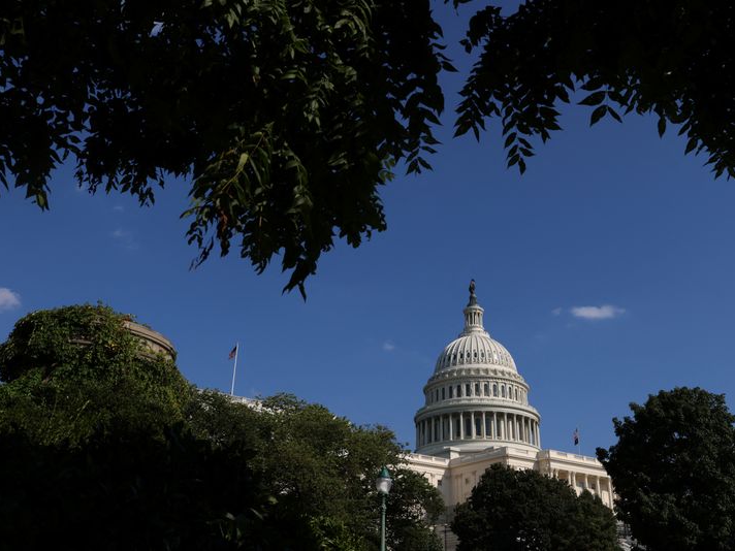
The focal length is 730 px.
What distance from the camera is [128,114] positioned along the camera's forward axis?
26.8 feet

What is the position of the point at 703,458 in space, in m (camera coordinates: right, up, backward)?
(18.75, -10.22, -40.74)

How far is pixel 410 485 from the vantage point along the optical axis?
2139 inches

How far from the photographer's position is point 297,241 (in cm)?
599

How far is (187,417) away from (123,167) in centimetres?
4536

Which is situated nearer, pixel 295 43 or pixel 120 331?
pixel 295 43

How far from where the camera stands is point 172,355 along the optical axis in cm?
4135

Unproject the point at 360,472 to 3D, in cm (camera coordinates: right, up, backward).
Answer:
(-48, -1420, -5308)

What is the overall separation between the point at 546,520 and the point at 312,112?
204 feet

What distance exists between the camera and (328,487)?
46.4 meters

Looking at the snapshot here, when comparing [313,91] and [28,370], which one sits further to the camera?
[28,370]

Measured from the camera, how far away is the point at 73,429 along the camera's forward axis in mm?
30329

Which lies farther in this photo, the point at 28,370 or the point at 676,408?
the point at 676,408

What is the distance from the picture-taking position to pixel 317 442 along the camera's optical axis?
52.6 meters

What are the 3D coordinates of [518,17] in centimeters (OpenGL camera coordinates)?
(147, 252, -714)

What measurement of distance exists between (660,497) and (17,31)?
42.0 meters

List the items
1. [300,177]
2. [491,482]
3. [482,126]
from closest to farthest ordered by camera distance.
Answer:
[300,177] < [482,126] < [491,482]

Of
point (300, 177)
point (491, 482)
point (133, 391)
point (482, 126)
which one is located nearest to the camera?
point (300, 177)

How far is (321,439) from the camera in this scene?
53365mm

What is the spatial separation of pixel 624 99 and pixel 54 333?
116ft

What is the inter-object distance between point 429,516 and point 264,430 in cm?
2305

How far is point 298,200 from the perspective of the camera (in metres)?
5.43

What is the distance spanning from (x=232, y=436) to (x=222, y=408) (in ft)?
8.85
